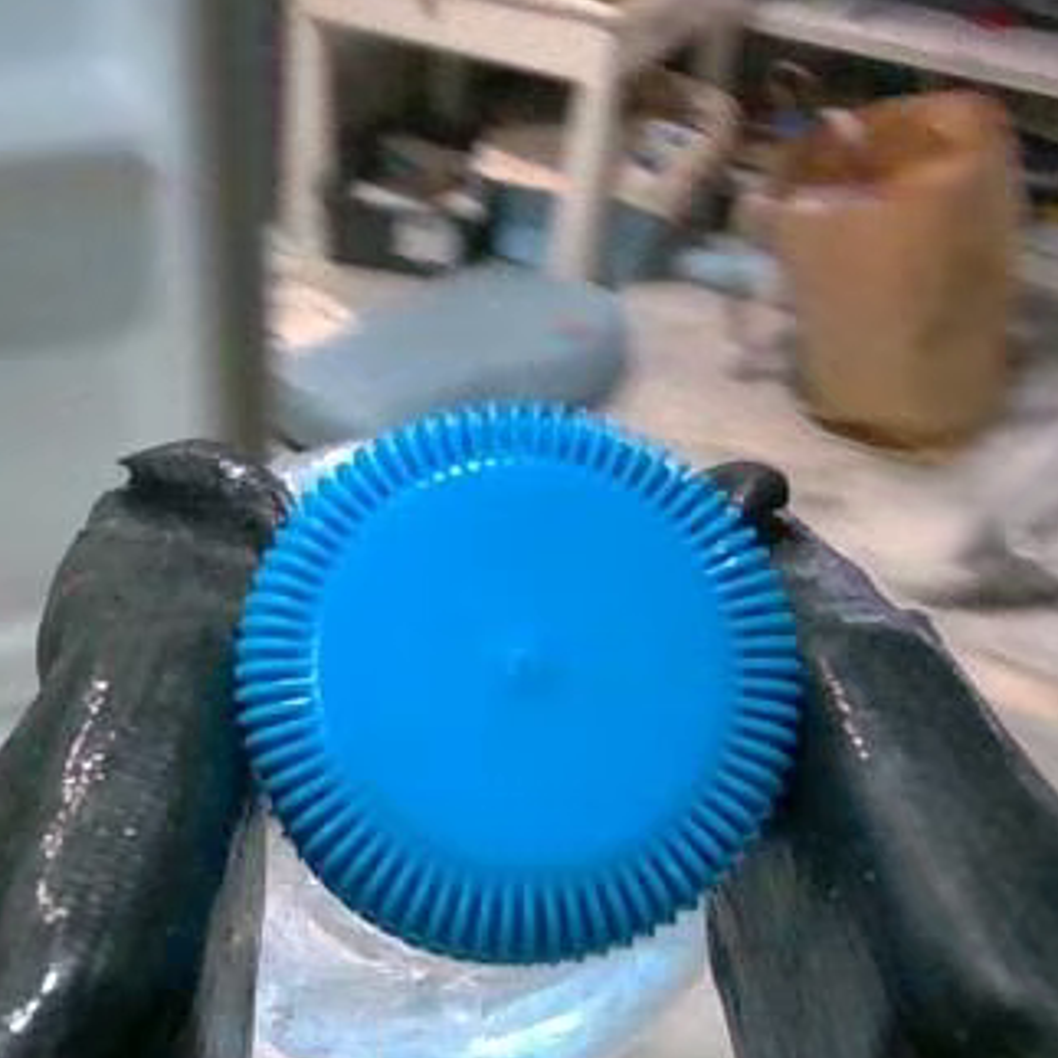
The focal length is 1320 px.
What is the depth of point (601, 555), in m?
0.073
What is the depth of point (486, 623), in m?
0.072
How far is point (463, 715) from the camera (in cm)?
7.0
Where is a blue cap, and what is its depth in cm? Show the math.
Pixel: (519, 650)
Endpoints: (240, 684), (797, 684)
Size in the image = 797 − 240 = 557 px
True size ≈ 3.0 cm
Depth = focal length × true size / size in the image = 1320 × 3.0 / 557 = 7.1 cm
